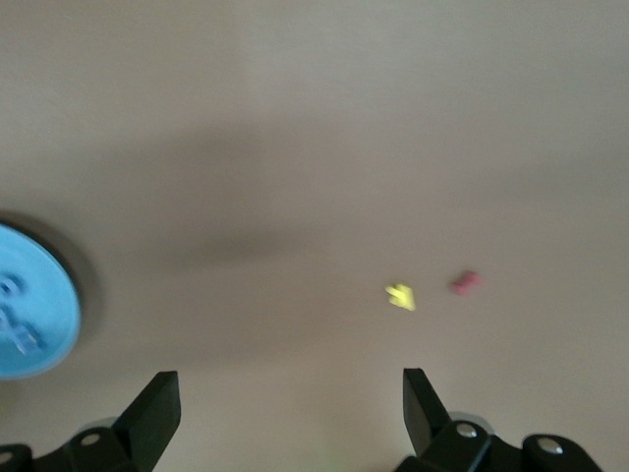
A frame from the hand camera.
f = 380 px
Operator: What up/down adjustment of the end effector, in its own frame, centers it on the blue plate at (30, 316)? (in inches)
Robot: down: 2.5 in
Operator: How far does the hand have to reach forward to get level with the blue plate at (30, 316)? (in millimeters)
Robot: 275 mm
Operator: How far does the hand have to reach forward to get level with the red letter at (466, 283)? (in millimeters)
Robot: 299 mm
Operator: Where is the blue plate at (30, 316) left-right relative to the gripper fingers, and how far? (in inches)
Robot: left: 12.6 in
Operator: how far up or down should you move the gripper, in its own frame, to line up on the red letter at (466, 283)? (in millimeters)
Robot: down: 32 mm
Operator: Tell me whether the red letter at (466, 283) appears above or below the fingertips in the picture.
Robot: above
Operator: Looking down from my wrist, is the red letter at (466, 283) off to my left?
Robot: no
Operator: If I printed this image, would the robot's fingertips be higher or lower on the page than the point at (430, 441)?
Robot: higher
